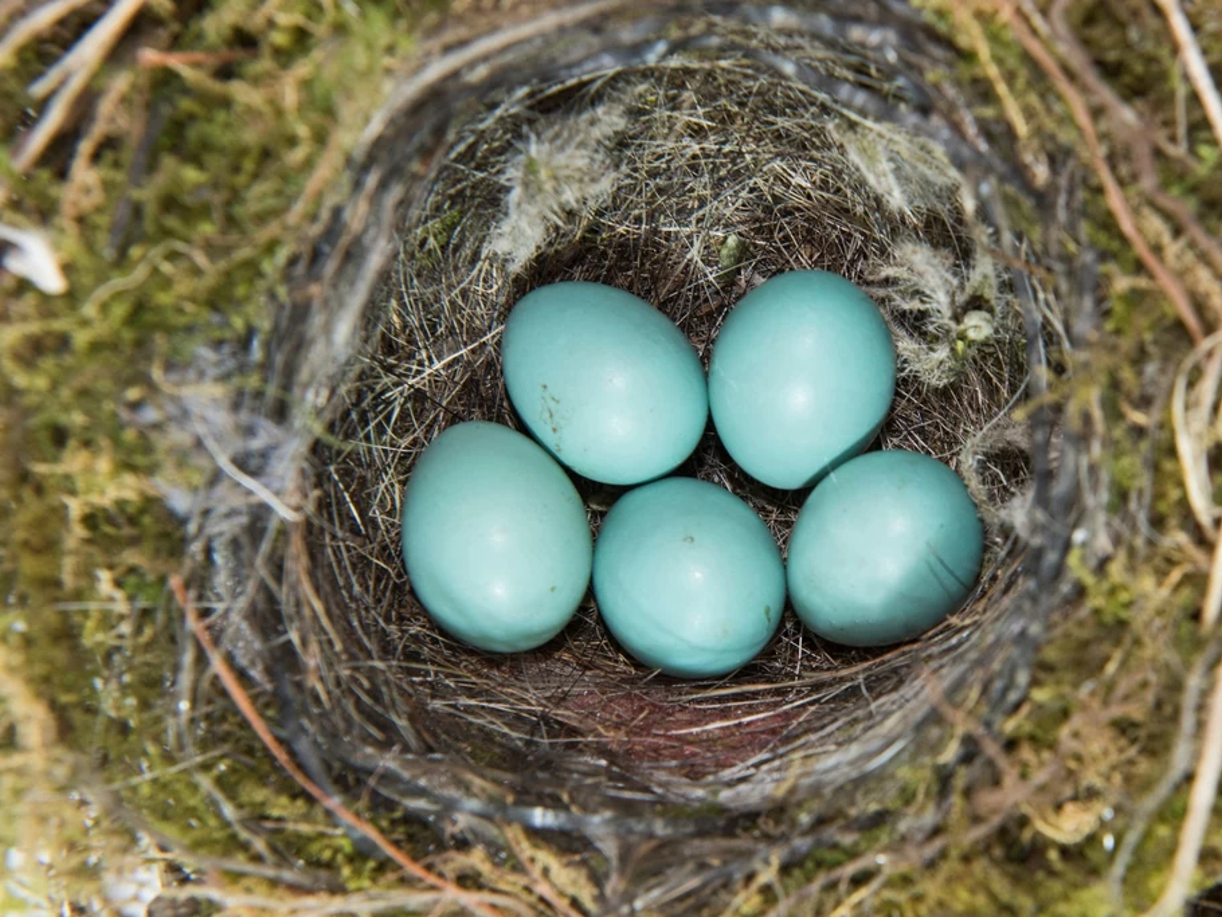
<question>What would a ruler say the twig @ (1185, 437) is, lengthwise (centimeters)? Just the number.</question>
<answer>1.5</answer>
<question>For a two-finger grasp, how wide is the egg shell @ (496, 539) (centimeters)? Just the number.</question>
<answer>1.8</answer>
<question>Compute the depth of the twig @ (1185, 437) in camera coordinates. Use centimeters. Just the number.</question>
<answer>8.9</answer>
